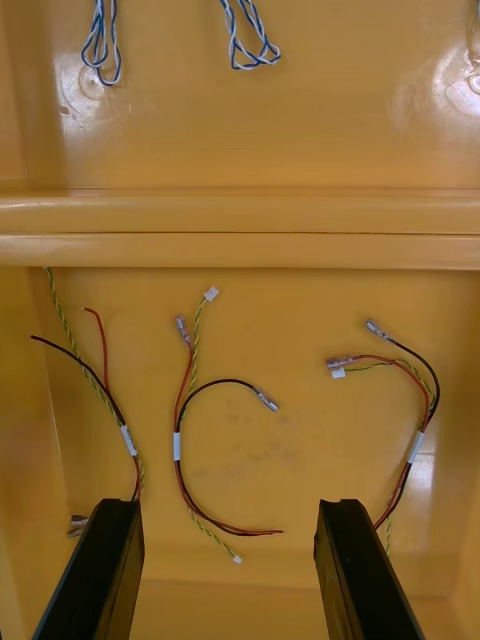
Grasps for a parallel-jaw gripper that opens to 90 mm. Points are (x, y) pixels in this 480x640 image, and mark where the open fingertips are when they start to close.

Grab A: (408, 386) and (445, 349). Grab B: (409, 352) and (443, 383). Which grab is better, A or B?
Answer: A

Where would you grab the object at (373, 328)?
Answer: [[384, 374], [443, 333]]

